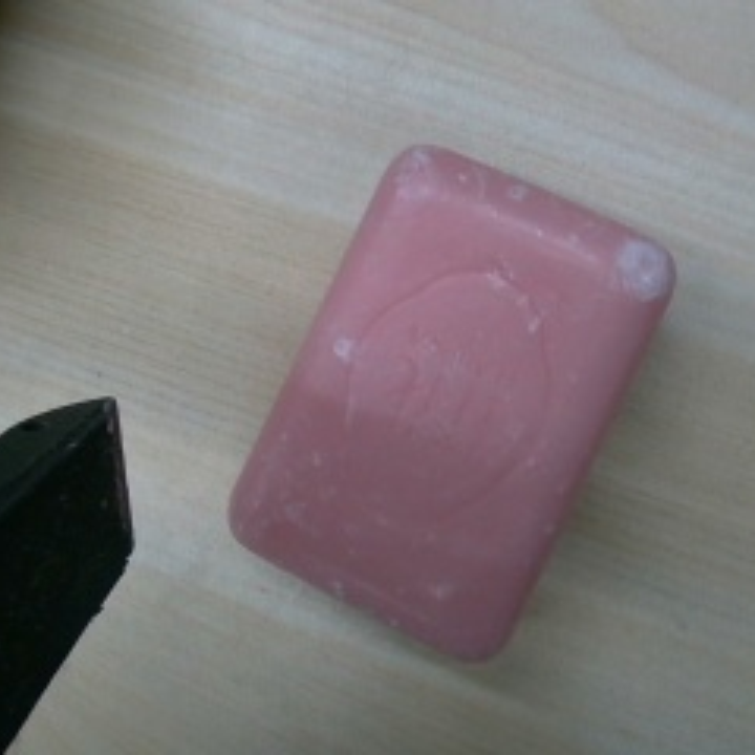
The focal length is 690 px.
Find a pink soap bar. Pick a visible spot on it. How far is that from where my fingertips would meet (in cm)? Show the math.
Where the fingertips would meet: pixel (452, 416), depth ≈ 11.2 cm
Pink soap bar: pixel (489, 316), depth ≈ 11.0 cm
Forward = object depth − fingertip depth = 11.0 − 11.2 = -0.2 cm
Right of the fingertips ≈ 0.6 cm
Down from the fingertips ≈ -1.6 cm
Straight-line distance = √(forward² + right² + down²) = √((-0.2)² + 0.6² + (-1.6)²) = 1.7 cm
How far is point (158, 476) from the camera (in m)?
0.146
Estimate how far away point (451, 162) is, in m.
0.114
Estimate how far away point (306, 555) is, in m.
0.112
